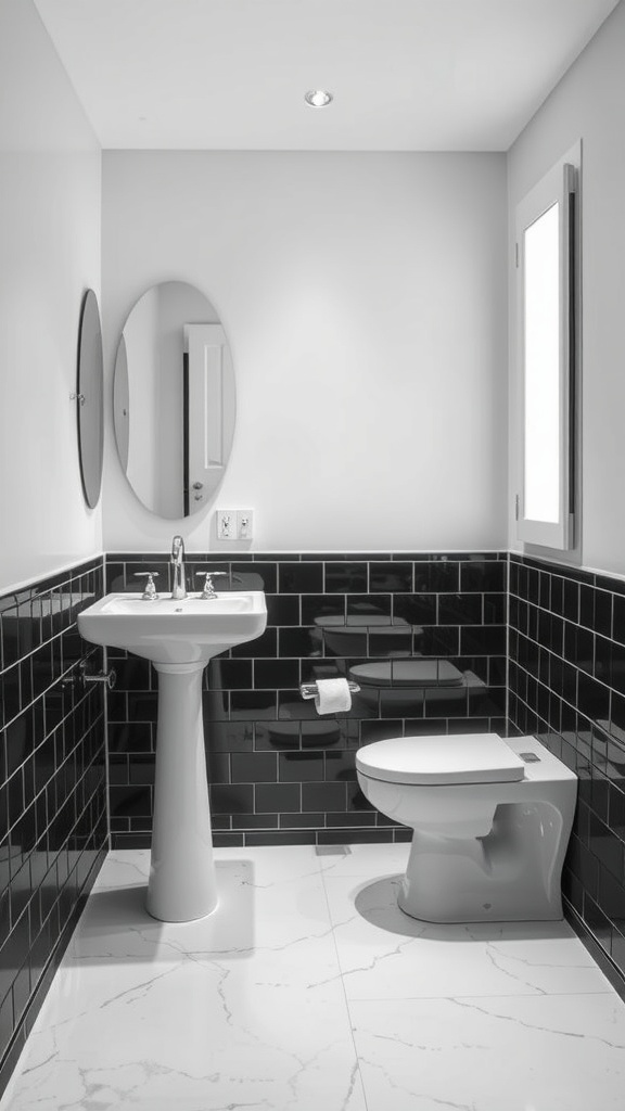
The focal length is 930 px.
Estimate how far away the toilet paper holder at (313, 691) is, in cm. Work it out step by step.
Opposite edges: (299, 693), (358, 684)
Physical span ≈ 19.5 cm
Span in pixels = √((358 − 299)² + (693 − 684)²) = 60 px
Distance = focal length × physical span ÷ span in pixels = 930 × 19.5 ÷ 60 = 302.2 cm
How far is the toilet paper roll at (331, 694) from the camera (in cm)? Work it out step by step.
Opposite edges: (332, 678), (332, 714)
Physical span ≈ 11.6 cm
Span in pixels = 714 − 678 = 36 px
Distance = focal length × physical span ÷ span in pixels = 930 × 11.6 ÷ 36 = 299.7 cm
